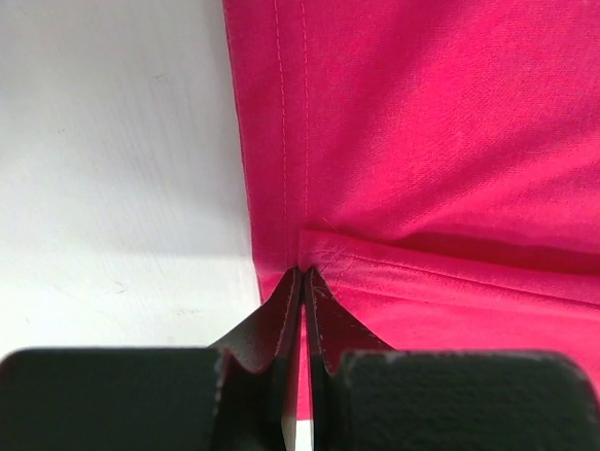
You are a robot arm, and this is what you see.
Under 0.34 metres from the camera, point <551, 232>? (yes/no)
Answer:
Yes
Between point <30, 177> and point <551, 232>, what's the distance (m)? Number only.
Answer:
0.186
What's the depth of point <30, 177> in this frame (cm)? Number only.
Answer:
14.5
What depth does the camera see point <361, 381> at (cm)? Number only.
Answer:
3.2
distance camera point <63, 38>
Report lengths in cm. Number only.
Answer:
11.2
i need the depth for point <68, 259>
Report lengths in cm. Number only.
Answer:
17.4
